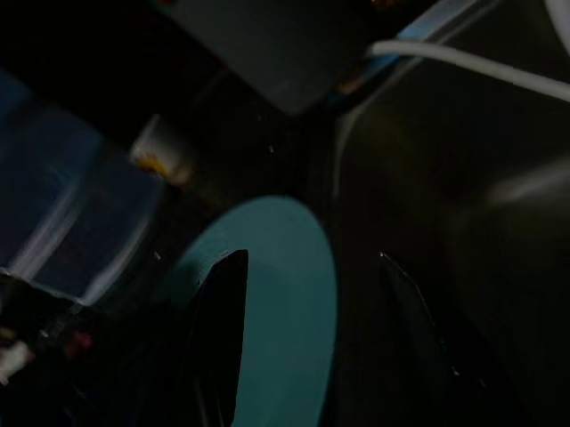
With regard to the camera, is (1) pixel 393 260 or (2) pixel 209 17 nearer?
(1) pixel 393 260

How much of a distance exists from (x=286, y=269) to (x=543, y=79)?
252mm

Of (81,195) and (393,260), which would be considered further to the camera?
(81,195)

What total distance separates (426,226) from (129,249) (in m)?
0.389

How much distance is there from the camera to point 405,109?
12.84 inches

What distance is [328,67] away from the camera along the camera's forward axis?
306 mm

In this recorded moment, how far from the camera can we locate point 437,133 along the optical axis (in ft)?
1.106

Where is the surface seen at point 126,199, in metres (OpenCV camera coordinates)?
(-0.226, -0.010, 0.522)

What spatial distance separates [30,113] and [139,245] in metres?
0.223

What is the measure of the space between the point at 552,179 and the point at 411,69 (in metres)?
0.189

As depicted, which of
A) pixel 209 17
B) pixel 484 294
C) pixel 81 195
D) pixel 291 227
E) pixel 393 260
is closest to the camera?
pixel 393 260

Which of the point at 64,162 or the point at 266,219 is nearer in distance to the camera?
the point at 266,219

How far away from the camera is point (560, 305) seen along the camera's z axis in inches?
12.03

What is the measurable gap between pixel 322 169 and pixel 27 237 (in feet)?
1.350

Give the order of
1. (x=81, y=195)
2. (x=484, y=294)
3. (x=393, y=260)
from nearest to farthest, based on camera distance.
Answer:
1. (x=393, y=260)
2. (x=484, y=294)
3. (x=81, y=195)

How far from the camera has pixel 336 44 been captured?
30.0cm

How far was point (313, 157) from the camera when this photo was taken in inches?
12.18

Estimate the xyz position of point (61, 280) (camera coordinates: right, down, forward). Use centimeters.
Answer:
(-31.3, 10.6, 50.7)

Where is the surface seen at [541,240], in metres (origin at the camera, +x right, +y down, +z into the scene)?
(0.252, 0.033, 0.343)

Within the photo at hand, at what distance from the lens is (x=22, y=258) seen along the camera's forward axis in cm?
47.5

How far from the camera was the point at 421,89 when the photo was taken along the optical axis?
0.317 metres

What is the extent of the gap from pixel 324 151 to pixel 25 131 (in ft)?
1.311

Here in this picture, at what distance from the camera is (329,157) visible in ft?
1.040
